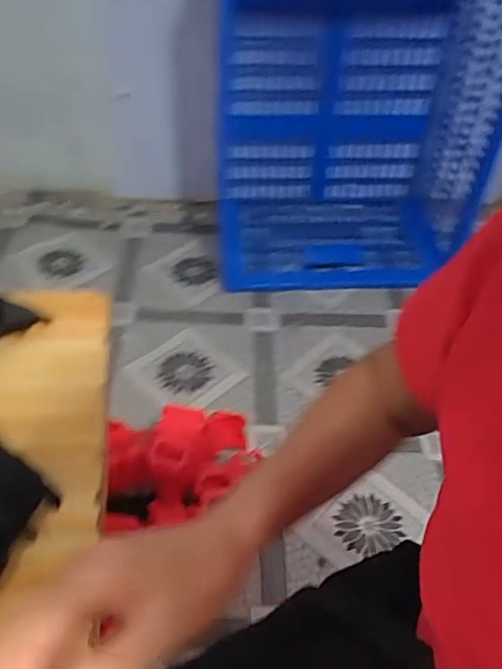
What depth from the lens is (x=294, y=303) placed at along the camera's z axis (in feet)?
5.14

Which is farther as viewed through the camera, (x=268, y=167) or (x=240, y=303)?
(x=268, y=167)

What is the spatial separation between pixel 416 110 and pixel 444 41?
0.18 m

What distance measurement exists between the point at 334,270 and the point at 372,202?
420 millimetres

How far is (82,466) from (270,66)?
1.52 m

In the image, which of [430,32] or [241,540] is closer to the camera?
[241,540]

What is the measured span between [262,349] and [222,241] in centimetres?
46.7

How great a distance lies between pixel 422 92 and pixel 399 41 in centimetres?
15.5

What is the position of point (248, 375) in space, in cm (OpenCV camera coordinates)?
(-0.7, 9.8, 133.9)

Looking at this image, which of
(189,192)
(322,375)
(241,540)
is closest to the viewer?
(241,540)

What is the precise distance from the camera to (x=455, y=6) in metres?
1.69

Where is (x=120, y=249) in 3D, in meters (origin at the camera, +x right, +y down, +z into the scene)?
(-0.374, -0.233, 1.695)

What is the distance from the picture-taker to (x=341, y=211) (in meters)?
1.92

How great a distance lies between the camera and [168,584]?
0.25 meters

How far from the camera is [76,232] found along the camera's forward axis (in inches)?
67.68

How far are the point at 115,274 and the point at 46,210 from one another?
13.74 inches

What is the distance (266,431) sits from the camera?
1209mm

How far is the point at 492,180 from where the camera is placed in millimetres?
1557

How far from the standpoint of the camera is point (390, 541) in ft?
3.37

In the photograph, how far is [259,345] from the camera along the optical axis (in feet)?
4.72

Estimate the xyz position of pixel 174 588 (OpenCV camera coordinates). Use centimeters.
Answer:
(-3.5, 11.7, 25.4)

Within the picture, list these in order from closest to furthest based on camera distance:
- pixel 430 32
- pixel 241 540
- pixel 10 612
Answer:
pixel 241 540 → pixel 10 612 → pixel 430 32

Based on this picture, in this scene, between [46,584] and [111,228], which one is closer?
[46,584]
